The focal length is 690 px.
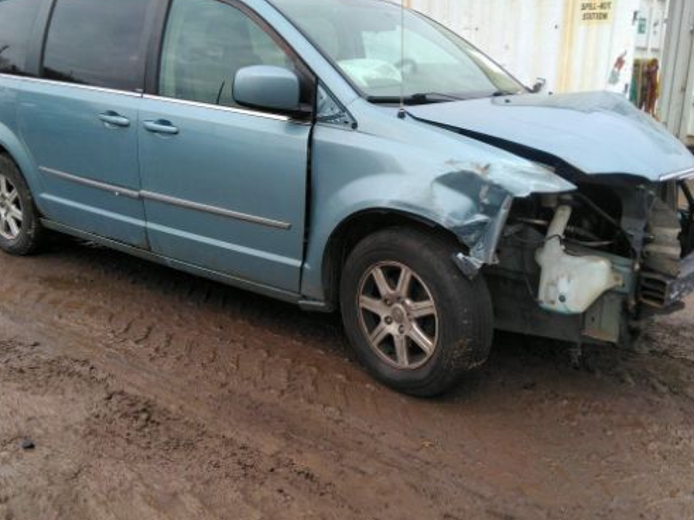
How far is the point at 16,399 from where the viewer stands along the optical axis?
3.18 metres

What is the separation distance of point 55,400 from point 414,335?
1669 millimetres

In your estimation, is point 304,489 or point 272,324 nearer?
point 304,489

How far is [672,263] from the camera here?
2.91m

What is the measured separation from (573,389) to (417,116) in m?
1.52

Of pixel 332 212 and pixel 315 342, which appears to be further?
pixel 315 342

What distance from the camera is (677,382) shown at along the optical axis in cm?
350

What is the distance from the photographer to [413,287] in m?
3.14

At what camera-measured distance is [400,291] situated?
10.3 ft

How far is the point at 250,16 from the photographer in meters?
3.50

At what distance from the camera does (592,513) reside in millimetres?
2561

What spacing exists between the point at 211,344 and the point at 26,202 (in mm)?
2043

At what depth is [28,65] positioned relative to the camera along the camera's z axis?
454 cm

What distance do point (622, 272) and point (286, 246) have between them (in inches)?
60.8

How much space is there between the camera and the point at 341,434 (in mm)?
2987

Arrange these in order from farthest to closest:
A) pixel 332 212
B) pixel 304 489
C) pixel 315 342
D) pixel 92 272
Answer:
1. pixel 92 272
2. pixel 315 342
3. pixel 332 212
4. pixel 304 489

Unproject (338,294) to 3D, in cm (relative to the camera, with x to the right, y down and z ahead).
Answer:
(-4, 17, 346)

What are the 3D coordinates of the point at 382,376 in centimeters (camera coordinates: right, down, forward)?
(17, 55, 332)

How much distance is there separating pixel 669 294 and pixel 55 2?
405 cm

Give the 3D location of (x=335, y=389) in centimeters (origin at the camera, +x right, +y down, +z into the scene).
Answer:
(-6, 62, 335)

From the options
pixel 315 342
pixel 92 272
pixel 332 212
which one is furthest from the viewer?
pixel 92 272

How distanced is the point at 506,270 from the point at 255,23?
1.76 m

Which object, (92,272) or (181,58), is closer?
(181,58)
